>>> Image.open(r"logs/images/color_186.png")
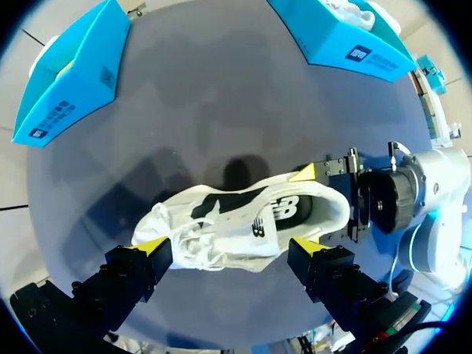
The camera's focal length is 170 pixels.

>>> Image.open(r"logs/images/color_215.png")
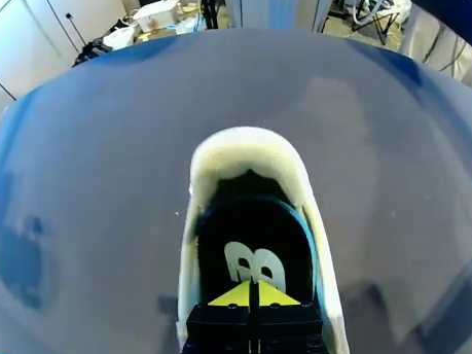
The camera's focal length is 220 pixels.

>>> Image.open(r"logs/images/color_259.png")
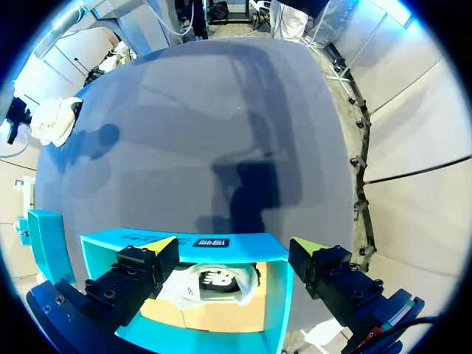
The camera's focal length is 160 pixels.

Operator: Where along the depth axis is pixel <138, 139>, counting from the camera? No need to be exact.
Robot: 13 inches
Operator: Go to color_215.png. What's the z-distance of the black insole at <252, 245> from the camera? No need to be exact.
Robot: 4 inches
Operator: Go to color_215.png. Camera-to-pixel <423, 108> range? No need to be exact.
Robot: 9 inches
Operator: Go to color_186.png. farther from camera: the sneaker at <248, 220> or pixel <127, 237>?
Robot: Pixel <127, 237>
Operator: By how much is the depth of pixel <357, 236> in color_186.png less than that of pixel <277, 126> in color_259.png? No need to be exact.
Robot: 7 inches
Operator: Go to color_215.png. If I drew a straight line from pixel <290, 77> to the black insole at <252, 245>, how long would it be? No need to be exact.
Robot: 9 inches
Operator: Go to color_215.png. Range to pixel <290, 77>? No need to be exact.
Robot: 10 inches
